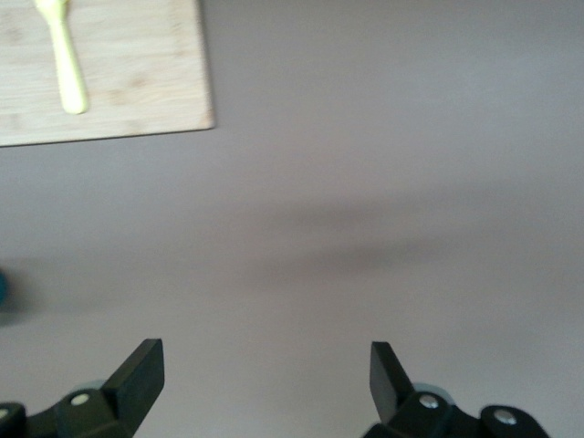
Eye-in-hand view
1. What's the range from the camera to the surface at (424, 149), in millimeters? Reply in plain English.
From the lens, the surface at (424, 149) is about 507 millimeters away.
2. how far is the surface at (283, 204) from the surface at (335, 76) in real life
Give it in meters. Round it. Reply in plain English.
The segment joining the surface at (335, 76) and the surface at (283, 204) has a length of 0.19 meters.
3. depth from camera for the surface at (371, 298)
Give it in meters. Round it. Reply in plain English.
From the lens, the surface at (371, 298) is about 0.54 meters away.
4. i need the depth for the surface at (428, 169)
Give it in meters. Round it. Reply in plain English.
Seen from the camera, the surface at (428, 169) lies at a depth of 0.51 meters.
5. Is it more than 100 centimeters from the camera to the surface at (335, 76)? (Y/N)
N.
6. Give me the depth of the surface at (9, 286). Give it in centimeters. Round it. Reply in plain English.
In camera coordinates, the surface at (9, 286) has a depth of 48 centimeters.
